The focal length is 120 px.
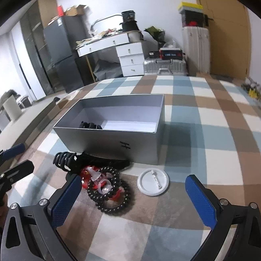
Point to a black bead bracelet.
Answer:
(110,197)

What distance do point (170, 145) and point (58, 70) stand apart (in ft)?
7.719

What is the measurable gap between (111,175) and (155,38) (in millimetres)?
1851

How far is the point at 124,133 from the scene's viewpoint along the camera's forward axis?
14.8 cm

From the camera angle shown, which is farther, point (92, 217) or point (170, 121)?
point (170, 121)

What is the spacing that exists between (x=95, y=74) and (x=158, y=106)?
1.881 metres

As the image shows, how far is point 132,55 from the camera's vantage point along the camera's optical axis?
140.6cm

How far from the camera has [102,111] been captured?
26.6 centimetres

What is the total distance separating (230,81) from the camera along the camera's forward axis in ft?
4.300

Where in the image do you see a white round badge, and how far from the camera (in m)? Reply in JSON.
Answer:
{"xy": [153, 183], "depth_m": 0.152}

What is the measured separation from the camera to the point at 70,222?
125mm

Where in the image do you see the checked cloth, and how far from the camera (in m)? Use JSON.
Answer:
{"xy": [200, 128], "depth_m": 0.212}

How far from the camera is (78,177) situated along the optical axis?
0.321 ft

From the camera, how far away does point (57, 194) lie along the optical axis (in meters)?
0.069

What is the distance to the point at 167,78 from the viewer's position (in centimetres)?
42.9

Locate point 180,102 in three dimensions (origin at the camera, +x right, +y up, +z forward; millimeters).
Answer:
(126, 72, 289)

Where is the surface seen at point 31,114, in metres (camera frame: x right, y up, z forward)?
(-0.393, 0.072, 0.371)

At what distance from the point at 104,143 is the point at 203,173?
14.9 cm

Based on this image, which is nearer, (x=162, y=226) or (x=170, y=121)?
(x=162, y=226)

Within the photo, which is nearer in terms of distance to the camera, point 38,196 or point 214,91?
point 38,196
